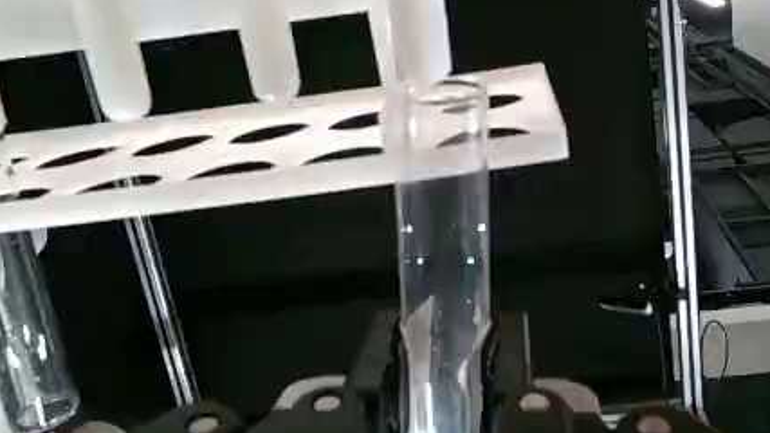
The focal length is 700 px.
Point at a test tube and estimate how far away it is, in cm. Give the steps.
Location: (433, 121)
Opposite edges: (401, 310), (489, 309)
Size in pixels = sqrt((489 - 401)^2 + (310 - 309)^2) = 88 px
Actual size ≈ 1.7 cm
Depth = focal length * actual size / size in pixels = 700 * 1.7 / 88 = 13.5 cm
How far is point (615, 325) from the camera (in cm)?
155.0
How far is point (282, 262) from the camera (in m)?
1.537
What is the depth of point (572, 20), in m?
1.388
